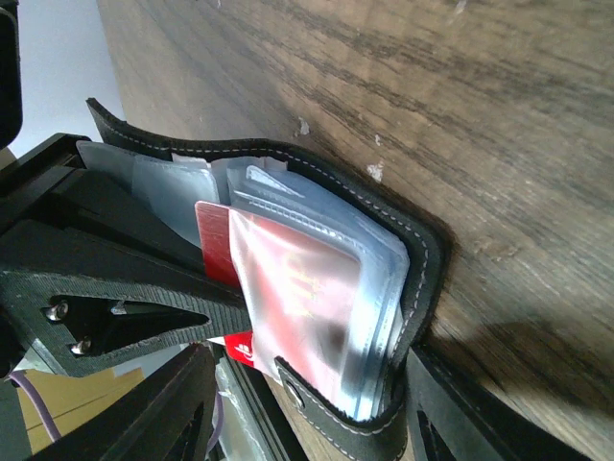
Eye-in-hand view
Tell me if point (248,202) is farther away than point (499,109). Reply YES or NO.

YES

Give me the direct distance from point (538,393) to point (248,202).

Around 80 millimeters.

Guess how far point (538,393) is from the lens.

Maybe 68 millimeters.

